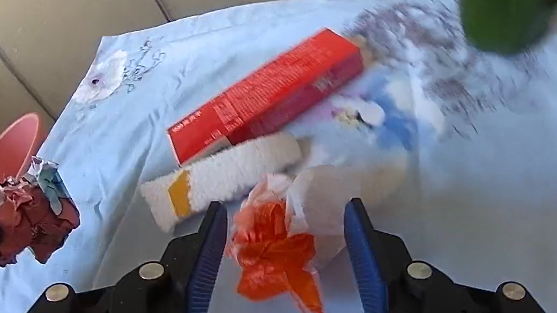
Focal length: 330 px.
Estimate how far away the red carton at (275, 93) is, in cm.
20.9
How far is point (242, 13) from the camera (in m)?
0.313
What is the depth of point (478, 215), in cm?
13.3
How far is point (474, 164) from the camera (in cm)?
15.1
